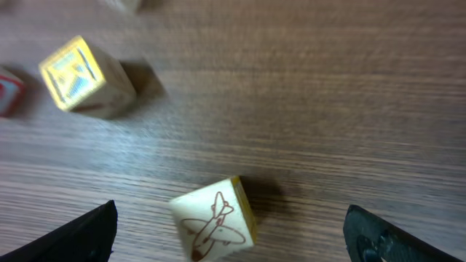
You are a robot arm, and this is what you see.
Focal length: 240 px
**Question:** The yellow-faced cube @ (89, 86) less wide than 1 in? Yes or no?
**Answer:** No

